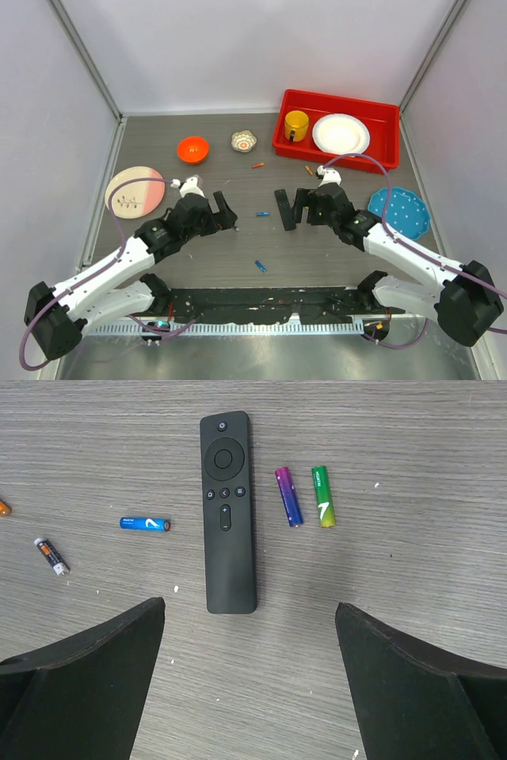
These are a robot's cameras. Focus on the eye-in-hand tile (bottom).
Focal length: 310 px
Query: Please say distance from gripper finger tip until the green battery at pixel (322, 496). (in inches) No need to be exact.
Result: About 4 inches.
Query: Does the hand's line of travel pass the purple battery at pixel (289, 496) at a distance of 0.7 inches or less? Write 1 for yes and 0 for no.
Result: 0
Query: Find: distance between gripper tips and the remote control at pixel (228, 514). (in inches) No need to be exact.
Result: The fingertips are 4 inches from the remote control at pixel (228, 514).
